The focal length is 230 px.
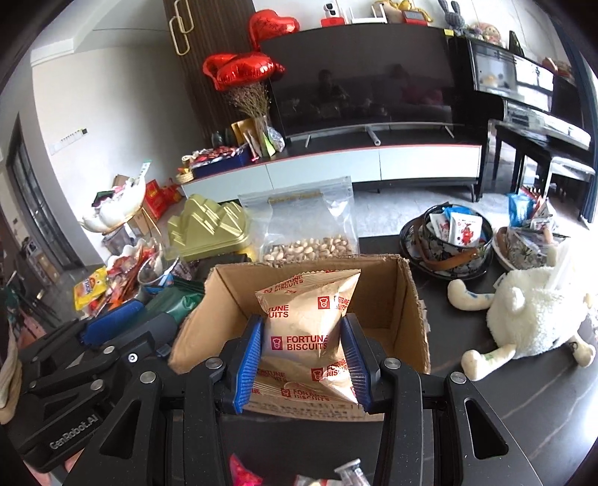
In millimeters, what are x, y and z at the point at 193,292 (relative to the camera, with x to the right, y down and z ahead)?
(-75, 24, 144)

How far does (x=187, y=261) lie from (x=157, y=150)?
2739 mm

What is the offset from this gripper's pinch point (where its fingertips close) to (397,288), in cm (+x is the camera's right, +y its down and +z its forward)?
(10.8, 0.0, 12.0)

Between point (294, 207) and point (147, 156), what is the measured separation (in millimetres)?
2726

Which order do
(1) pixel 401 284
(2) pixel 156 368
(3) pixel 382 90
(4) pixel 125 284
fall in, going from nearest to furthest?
(1) pixel 401 284, (2) pixel 156 368, (4) pixel 125 284, (3) pixel 382 90

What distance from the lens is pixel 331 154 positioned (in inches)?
45.56

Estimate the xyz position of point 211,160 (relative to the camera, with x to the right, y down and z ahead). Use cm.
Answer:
(-57.1, -61.0, 127.9)

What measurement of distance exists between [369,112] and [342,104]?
0.174 meters

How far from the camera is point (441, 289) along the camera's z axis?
1.152 ft

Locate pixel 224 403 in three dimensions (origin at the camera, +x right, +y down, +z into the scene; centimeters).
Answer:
(-2.6, 4.8, 6.2)

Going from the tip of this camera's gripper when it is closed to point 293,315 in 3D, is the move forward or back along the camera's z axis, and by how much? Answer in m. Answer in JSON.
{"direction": "back", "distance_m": 0.020}

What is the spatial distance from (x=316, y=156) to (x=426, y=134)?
0.742 metres

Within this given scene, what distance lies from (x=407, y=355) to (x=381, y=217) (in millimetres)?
1126

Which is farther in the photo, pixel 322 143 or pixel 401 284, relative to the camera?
pixel 322 143

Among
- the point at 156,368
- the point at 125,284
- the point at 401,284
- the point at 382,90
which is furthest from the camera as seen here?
the point at 382,90

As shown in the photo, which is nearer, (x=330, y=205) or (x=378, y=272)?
(x=378, y=272)

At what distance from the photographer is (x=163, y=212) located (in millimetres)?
2194

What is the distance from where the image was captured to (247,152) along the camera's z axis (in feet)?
4.273

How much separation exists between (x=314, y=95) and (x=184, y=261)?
4.330 feet

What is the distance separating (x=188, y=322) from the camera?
22.5 cm

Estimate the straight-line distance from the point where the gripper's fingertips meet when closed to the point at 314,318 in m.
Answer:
0.023

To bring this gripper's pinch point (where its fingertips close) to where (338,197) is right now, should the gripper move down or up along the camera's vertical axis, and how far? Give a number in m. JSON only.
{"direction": "up", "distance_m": 0.137}

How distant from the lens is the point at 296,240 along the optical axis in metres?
0.422

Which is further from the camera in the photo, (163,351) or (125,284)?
(125,284)

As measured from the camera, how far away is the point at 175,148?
2539 millimetres

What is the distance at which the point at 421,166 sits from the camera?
1.110 meters

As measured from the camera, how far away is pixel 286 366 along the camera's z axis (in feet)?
0.350
